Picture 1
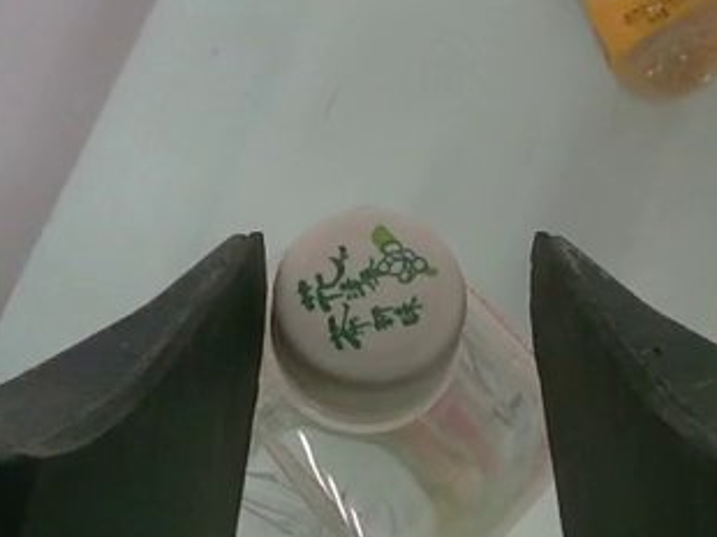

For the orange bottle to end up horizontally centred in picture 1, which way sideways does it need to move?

left

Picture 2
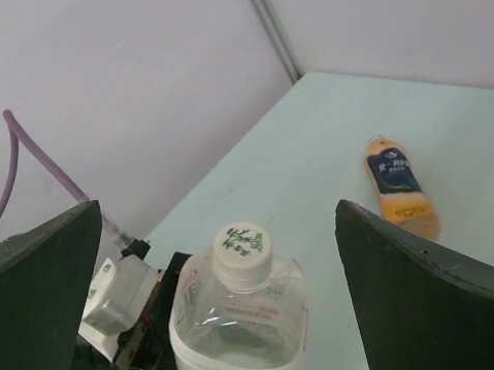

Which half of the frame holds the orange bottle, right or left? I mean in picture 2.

right

